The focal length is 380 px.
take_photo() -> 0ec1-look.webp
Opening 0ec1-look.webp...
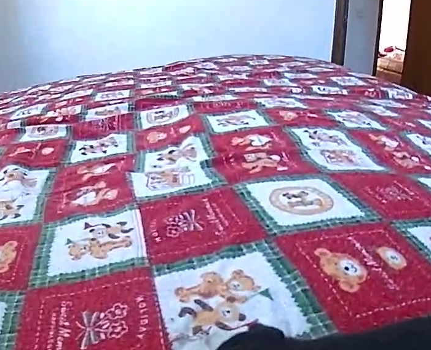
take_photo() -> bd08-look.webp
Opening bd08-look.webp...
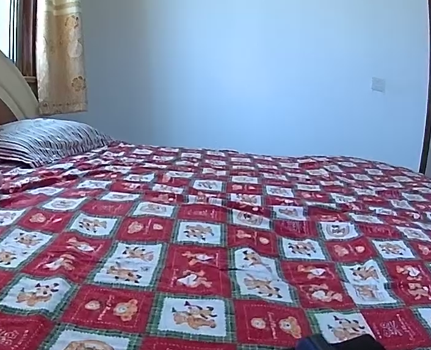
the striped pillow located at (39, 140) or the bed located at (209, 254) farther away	striped pillow
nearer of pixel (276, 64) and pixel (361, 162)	pixel (361, 162)
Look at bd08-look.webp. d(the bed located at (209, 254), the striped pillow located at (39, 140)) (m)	0.856
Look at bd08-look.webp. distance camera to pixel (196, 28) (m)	2.345
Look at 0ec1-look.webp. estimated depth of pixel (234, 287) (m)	0.211
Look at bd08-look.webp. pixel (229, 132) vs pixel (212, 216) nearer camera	pixel (212, 216)
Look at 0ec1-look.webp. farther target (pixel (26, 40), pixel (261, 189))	pixel (26, 40)
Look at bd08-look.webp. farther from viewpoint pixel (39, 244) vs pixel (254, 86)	pixel (254, 86)
